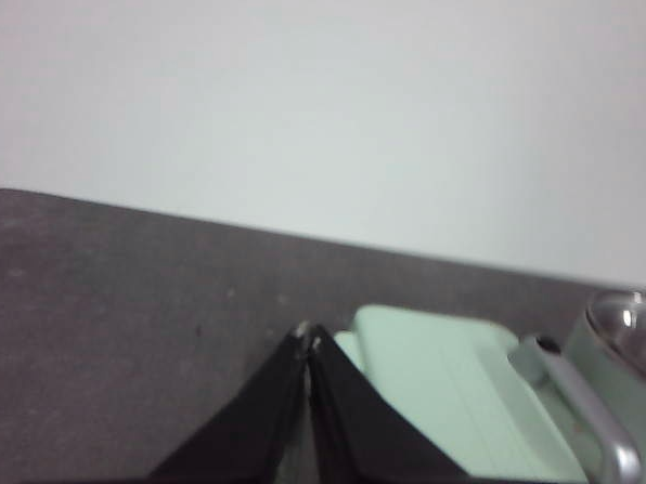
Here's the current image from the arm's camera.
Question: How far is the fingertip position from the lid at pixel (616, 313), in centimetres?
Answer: roughly 44.9 centimetres

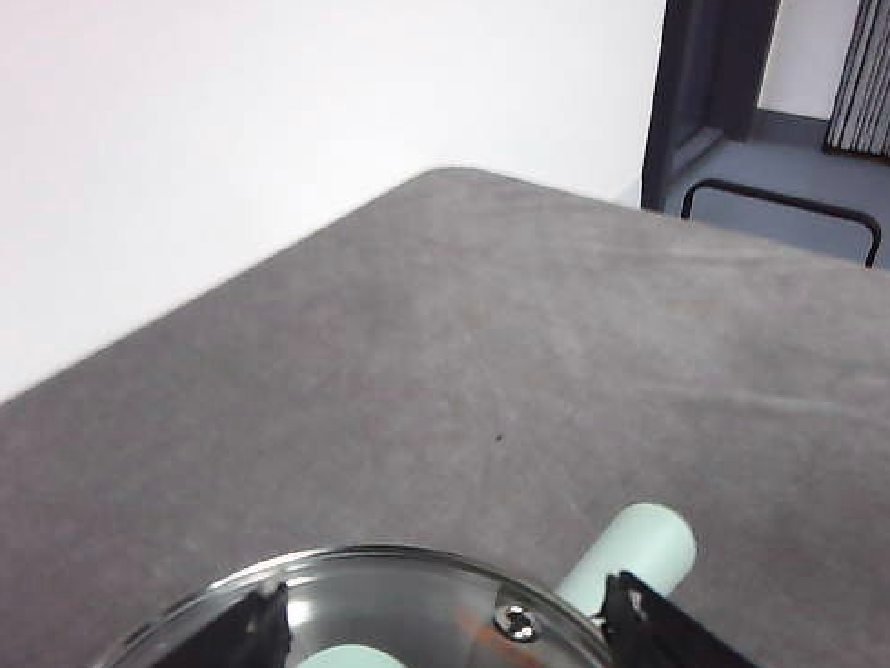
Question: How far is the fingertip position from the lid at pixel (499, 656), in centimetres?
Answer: roughly 12.8 centimetres

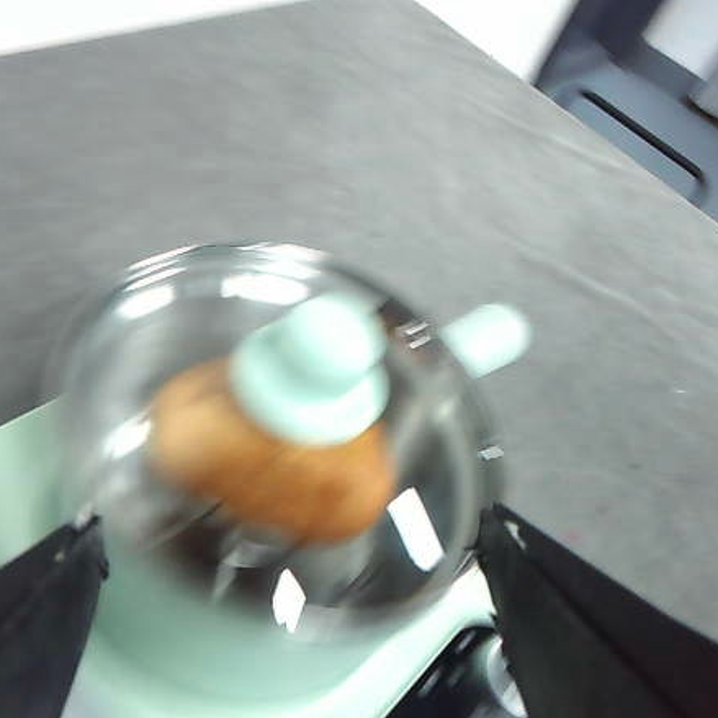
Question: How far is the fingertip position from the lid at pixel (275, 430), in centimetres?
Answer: roughly 11.5 centimetres

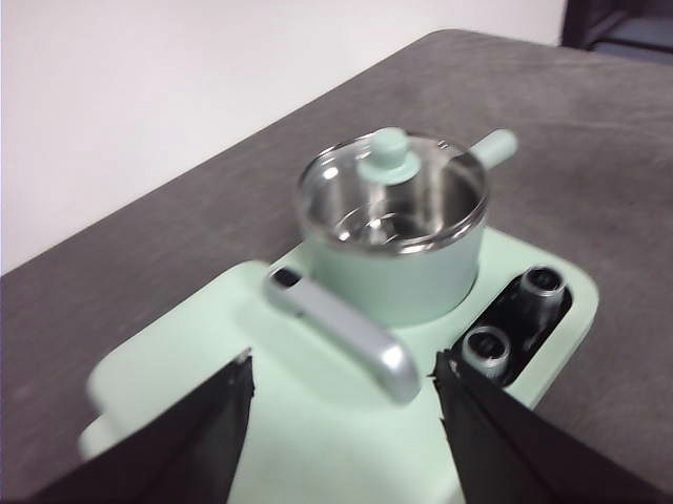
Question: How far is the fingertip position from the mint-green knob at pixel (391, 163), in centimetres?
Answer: roughly 26.5 centimetres

